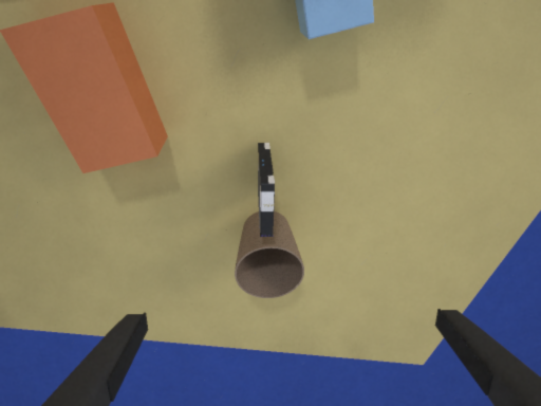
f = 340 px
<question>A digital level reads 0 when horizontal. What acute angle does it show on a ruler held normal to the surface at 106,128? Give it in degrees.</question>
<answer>90</answer>
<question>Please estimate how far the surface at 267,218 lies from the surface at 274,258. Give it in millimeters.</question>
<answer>91</answer>
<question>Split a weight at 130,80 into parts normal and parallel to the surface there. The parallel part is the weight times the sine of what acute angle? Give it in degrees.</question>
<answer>89</answer>
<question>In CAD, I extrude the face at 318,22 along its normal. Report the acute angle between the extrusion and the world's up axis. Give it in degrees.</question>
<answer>0</answer>
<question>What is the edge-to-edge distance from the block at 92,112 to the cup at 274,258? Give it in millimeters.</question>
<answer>89</answer>
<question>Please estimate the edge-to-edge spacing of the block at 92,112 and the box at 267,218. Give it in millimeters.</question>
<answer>66</answer>
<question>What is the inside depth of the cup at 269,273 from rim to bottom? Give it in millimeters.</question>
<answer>52</answer>
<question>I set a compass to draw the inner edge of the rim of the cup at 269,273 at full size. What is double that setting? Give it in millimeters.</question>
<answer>49</answer>
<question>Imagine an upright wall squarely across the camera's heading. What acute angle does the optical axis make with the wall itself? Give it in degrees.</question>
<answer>33</answer>
